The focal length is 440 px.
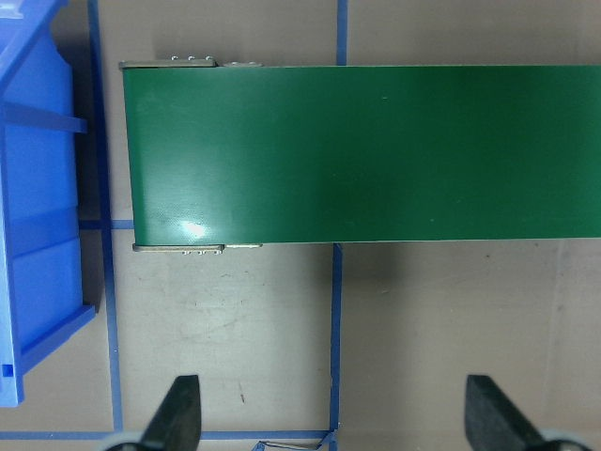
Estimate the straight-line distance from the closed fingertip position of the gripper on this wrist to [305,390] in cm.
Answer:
34.5

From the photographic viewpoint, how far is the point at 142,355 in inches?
18.54

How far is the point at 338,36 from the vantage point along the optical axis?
0.426 m

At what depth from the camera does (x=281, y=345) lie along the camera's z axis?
47.4 cm

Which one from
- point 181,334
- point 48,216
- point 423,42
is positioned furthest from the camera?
point 181,334

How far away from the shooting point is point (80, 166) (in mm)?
439

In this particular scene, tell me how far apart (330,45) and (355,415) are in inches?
15.58

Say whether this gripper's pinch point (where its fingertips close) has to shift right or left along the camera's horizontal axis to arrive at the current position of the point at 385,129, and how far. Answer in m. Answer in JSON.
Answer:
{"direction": "right", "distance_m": 0.058}

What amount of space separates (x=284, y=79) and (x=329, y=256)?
0.614ft

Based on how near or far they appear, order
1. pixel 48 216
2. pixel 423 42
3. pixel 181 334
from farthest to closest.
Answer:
pixel 181 334, pixel 423 42, pixel 48 216

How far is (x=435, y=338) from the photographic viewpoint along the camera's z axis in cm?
47.7

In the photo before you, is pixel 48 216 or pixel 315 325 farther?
pixel 315 325

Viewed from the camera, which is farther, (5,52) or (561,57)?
(561,57)

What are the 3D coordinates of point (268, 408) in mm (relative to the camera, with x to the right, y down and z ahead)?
(-39, 201, 484)

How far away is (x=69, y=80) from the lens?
0.412 metres

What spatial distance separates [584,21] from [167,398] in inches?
20.02

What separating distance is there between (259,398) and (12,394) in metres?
0.240

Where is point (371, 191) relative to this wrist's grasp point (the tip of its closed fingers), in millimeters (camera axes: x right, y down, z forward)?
(47, -89, 221)

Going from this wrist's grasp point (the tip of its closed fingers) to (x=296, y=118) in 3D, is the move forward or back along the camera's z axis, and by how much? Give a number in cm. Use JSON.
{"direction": "forward", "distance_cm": 21.0}

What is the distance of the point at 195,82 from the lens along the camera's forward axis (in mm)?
363

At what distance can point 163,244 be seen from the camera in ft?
1.258

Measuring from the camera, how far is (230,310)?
46.6 centimetres

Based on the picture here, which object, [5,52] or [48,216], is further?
[48,216]

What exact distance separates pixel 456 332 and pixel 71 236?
412 millimetres

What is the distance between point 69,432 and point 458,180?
1.604 ft

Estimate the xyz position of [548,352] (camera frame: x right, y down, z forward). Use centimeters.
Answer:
(27.3, 14.0, 48.3)

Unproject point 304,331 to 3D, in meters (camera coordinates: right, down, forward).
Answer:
(0.002, 0.113, 0.472)
